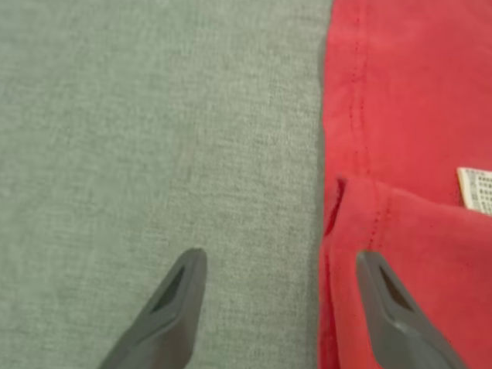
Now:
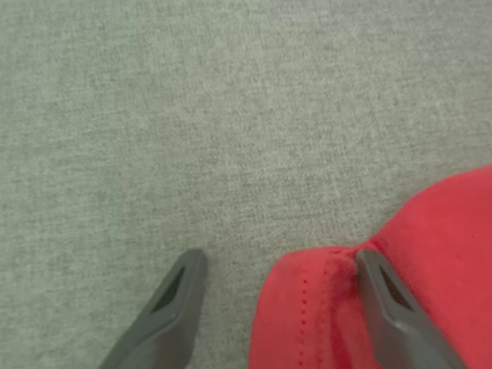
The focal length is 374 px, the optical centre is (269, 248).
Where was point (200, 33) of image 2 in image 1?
out of view
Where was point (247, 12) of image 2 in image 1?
out of view
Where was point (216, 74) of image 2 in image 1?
out of view
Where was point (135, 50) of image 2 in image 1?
out of view
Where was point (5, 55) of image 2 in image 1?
out of view
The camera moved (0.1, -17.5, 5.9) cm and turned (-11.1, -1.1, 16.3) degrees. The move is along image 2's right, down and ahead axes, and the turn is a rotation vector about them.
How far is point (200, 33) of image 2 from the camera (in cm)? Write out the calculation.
In image 1: out of view, so can't triangulate
Depth ≈ 12.1 cm
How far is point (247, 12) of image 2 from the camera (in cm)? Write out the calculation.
In image 1: out of view, so can't triangulate
Depth ≈ 12.5 cm
